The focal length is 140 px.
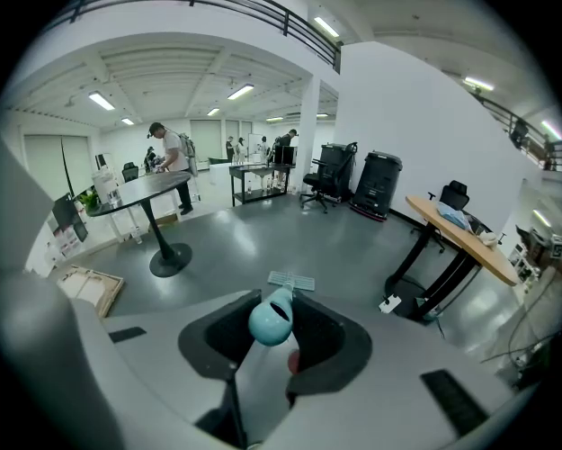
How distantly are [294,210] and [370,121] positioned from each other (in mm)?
2399

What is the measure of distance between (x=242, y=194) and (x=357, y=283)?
6.151 feet

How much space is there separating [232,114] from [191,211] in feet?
15.52

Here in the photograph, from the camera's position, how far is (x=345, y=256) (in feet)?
4.25

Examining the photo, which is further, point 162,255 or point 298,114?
point 298,114

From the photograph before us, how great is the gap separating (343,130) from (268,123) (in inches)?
177.30

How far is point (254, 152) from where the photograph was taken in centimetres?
497.1

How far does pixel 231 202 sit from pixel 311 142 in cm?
202.2

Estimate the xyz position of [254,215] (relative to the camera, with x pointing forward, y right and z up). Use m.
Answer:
(1.847, -0.359, 0.130)

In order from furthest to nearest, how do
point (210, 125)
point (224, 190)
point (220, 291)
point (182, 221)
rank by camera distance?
point (210, 125) > point (224, 190) > point (182, 221) > point (220, 291)

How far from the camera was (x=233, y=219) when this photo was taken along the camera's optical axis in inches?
68.06

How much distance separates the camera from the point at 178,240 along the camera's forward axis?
127.0 cm

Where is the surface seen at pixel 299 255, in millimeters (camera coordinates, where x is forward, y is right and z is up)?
(1268, 179, -287)

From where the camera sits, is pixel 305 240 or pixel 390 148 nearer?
pixel 305 240

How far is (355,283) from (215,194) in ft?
10.74

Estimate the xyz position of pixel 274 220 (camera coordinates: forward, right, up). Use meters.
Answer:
(1.783, -0.083, 0.065)

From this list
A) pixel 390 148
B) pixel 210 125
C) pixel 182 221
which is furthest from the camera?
pixel 210 125

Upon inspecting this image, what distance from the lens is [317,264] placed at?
3.889 ft

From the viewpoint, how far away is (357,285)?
0.99 meters

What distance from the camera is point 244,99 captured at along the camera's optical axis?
322.9 centimetres

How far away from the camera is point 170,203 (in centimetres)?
258.0

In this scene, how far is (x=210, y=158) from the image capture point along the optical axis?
14.396 feet

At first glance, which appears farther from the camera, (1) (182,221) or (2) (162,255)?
(1) (182,221)
